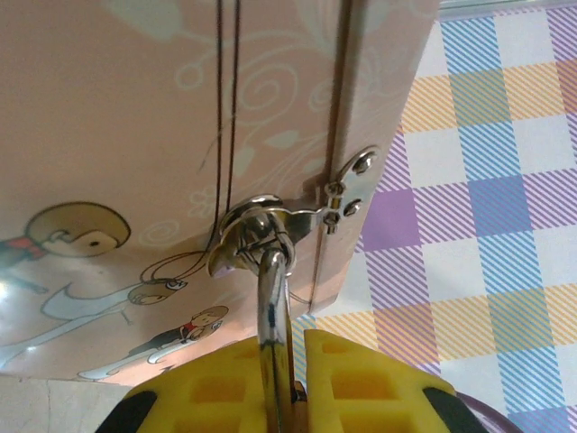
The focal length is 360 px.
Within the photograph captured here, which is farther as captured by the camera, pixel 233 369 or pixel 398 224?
pixel 398 224

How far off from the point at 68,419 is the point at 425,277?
0.48m

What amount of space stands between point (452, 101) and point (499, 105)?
0.08 m

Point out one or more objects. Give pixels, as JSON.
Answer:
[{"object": "silvery shackle", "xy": [273, 307]}]

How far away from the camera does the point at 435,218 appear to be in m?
0.55

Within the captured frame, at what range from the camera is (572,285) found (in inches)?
21.18

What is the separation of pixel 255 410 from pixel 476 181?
58.8 centimetres

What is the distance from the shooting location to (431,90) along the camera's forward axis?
566 mm

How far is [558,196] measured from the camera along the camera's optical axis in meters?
0.55

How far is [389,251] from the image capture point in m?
0.54

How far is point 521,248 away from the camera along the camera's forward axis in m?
0.54

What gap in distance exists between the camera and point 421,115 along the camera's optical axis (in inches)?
22.13

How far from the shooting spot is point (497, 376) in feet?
1.72

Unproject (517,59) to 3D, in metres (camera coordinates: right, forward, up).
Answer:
(0.383, 0.571, 0.259)

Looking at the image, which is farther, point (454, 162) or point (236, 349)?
point (454, 162)

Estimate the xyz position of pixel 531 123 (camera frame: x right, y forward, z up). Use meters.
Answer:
(0.398, 0.562, 0.152)
